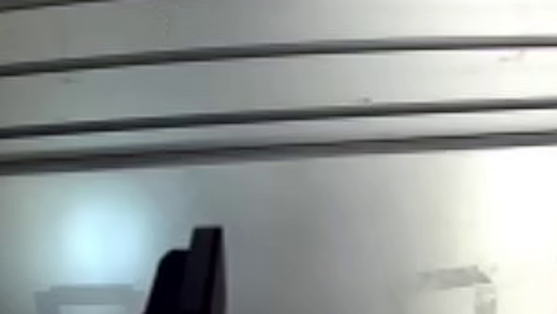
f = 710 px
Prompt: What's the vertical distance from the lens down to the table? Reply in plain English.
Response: The camera is at 49.6 cm.

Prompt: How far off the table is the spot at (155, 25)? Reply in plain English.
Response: Its height is 0.0 cm.

